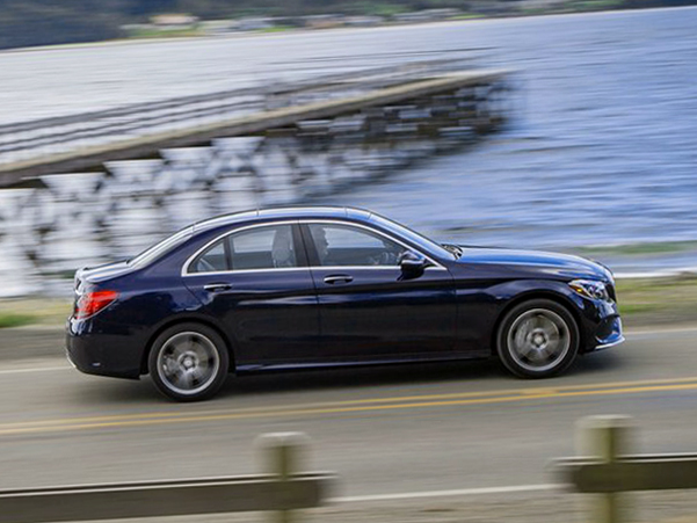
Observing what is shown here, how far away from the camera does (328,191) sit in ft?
162

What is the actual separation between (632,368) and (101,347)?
4.79 metres

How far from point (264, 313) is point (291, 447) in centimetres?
602

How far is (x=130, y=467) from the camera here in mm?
9622

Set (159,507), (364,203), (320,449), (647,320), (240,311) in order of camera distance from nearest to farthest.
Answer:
(159,507)
(320,449)
(240,311)
(647,320)
(364,203)

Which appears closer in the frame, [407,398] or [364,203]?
[407,398]

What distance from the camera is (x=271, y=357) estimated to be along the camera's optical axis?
1176cm

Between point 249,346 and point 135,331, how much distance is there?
3.27ft

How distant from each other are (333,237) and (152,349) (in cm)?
186

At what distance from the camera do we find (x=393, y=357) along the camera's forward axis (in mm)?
11828

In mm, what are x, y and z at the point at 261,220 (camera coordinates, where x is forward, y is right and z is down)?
(11896, -770, -359)

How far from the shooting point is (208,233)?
11851 mm

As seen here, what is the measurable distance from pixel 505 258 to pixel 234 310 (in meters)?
2.46

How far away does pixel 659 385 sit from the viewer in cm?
1163

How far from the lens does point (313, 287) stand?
1171 centimetres

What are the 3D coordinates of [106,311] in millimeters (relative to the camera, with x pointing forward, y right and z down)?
(11548, -2081, 428)

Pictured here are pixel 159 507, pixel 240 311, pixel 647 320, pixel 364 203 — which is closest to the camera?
pixel 159 507

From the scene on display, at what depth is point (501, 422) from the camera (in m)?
10.4

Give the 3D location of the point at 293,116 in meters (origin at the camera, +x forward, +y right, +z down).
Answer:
(48.11, -1.95, -5.20)

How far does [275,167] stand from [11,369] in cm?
3868

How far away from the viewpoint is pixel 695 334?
1422 cm

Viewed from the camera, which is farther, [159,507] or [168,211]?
[168,211]

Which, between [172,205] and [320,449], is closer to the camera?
[320,449]
